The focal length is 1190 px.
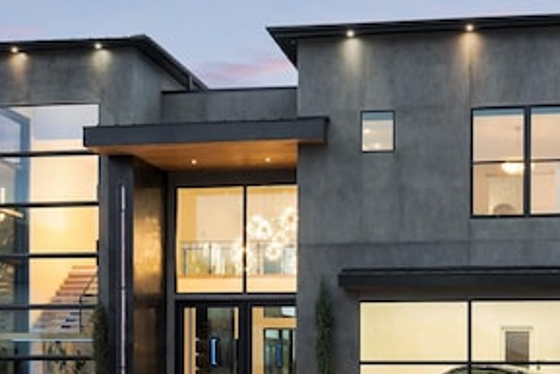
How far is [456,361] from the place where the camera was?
79.9ft

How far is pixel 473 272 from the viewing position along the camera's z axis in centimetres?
2415

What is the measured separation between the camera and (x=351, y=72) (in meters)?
25.4

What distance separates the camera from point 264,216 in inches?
1102

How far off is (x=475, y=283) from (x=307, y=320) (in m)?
3.73

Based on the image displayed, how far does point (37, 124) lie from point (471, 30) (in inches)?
394

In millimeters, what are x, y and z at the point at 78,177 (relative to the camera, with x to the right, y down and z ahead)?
(-4519, -216, 26989)

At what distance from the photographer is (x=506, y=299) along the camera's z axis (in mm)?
24254

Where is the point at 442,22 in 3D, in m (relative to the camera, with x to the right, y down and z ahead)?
(3.38, -3.42, 24.68)

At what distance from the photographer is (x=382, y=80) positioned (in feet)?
82.9

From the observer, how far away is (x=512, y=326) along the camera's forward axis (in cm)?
2417

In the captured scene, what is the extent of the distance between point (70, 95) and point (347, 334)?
27.0 feet

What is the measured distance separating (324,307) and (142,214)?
5061mm

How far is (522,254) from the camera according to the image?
958 inches

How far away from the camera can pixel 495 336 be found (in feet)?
79.4

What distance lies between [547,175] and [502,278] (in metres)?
2.37

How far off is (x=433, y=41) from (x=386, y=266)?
4838mm

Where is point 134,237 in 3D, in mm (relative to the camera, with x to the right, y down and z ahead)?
(-3222, 1120, 26623)
